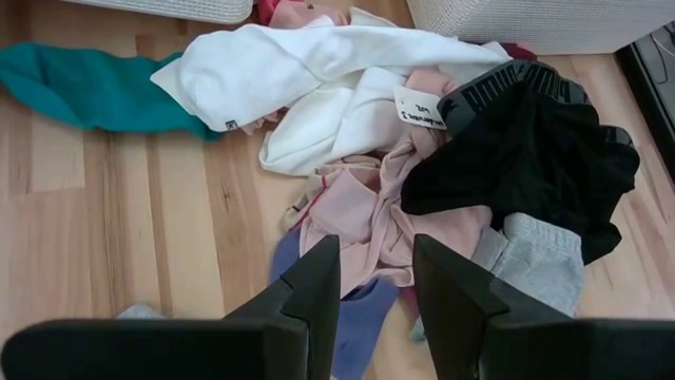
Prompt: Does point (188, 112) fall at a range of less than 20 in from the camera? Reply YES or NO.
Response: YES.

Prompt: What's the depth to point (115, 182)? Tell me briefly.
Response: 10.4 in, roughly.

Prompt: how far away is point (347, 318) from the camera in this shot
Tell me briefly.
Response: Roughly 10.4 in from the viewpoint.

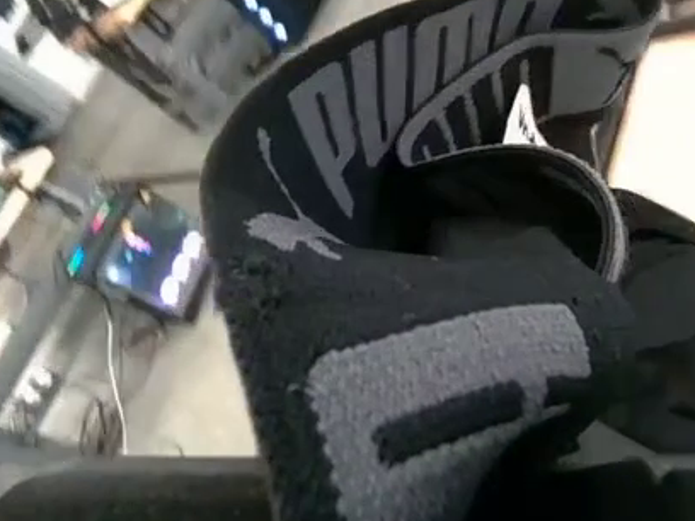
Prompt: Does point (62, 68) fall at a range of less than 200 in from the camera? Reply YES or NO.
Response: YES.

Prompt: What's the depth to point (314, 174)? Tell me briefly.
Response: 4.3 in, roughly.

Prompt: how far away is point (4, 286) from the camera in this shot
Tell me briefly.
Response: Roughly 110.6 in from the viewpoint.

